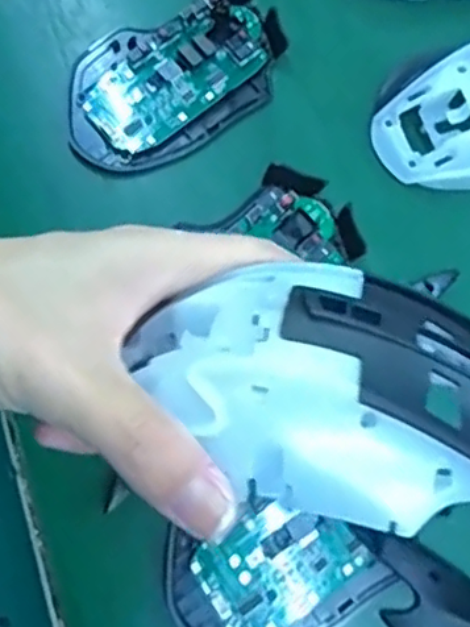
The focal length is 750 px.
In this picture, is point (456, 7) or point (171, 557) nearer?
point (171, 557)

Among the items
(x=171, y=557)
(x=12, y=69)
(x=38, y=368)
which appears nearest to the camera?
(x=38, y=368)

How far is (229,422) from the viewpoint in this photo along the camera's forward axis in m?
0.188

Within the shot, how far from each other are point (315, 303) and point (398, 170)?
174 mm

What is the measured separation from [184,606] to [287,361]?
163mm

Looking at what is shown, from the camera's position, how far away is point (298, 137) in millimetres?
360

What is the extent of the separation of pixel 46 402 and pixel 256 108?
8.61 inches

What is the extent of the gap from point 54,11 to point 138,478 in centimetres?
27.0

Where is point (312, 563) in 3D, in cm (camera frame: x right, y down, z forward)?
(2.9, 9.5, 31.3)

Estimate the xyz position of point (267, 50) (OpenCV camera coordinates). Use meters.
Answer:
(0.016, -0.130, 0.354)

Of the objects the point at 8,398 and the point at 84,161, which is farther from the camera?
the point at 84,161

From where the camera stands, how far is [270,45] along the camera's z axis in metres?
0.354

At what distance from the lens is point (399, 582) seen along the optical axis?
31.8cm

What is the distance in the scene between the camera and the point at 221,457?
18.9 centimetres

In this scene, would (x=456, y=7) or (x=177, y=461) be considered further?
(x=456, y=7)

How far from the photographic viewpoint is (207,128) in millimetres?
350

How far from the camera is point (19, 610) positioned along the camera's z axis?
0.310 metres

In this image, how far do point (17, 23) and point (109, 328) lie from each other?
0.233 metres

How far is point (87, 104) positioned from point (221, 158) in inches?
2.74

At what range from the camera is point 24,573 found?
0.313 meters

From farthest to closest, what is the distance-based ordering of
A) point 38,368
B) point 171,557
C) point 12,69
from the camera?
point 12,69 > point 171,557 > point 38,368

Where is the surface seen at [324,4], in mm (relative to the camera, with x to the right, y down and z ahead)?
(48, -165, 382)

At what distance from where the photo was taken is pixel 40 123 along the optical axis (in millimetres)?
347
